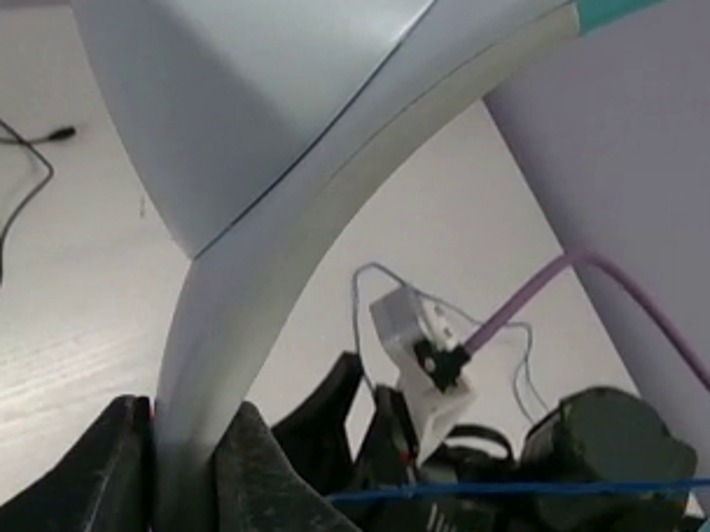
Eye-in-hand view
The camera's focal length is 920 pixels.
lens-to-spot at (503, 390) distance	84.2 cm.
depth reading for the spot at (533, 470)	45.3 cm.
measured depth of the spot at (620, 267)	95.5 cm.
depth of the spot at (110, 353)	62.7 cm.
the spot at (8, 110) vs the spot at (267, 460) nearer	The spot at (267, 460).
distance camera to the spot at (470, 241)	90.2 cm.
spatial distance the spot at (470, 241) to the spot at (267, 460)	80.1 cm.
